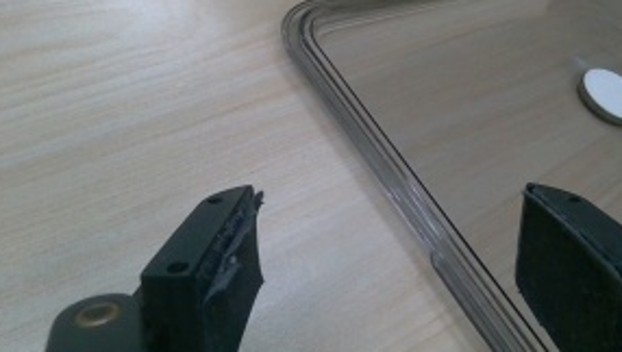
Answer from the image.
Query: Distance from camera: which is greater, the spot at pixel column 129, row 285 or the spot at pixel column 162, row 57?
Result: The spot at pixel column 162, row 57
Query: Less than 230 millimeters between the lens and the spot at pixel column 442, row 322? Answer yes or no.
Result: Yes
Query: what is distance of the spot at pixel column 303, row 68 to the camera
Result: About 207 millimeters
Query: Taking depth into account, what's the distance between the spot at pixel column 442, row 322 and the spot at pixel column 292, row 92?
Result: About 108 millimeters
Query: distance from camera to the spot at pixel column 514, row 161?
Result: About 202 millimeters
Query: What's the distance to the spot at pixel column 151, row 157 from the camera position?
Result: About 169 millimeters
